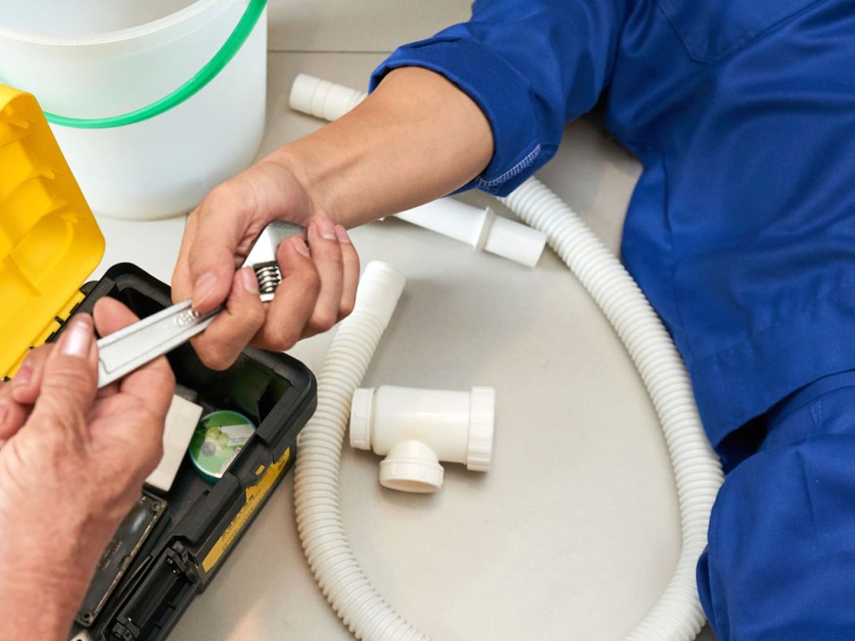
the white corrugated flexible hose distance from viewpoint: 35.4 inches.
width of the white pvc pipe coupling in scene: 2.7 inches.
the white pvc pipe coupling camera distance: 35.3 inches.
the white corrugated flexible hose located at x=681, y=449 / the black toolbox located at x=117, y=628 distance: 15.7 inches.
